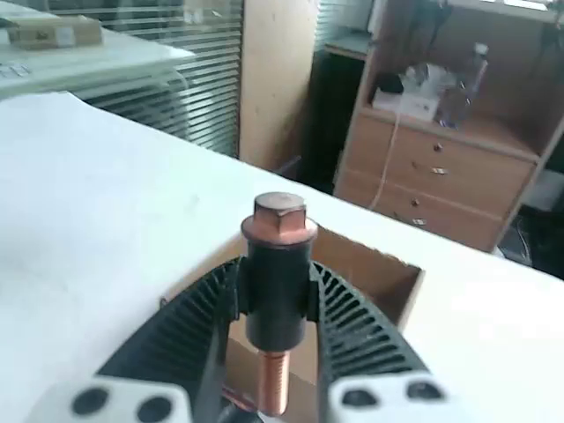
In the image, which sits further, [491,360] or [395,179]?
[395,179]

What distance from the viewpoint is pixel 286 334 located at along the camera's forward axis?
5.28 inches

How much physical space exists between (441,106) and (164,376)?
1186 millimetres

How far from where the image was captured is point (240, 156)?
1.226m

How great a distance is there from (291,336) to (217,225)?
31.3 cm

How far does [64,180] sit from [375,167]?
2.995ft

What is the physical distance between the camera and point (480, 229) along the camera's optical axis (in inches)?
45.16

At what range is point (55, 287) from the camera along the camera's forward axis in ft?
1.082

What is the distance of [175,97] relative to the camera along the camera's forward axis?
1042 millimetres

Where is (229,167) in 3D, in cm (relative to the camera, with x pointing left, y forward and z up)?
(8.5, 55.5, 6.2)

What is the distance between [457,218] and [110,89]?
978mm

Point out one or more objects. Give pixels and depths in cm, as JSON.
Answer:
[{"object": "black sleeve", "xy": [277, 299], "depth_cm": 12.7}, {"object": "copper-coloured bolt", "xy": [281, 218], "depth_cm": 11.5}]

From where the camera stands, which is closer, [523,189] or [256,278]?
[256,278]

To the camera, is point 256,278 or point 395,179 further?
point 395,179

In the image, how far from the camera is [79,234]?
39.0 cm

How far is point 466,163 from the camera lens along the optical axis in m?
1.085

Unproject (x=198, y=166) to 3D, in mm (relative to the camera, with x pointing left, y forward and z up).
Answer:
(126, 545, 62)

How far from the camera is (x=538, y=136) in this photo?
1077mm
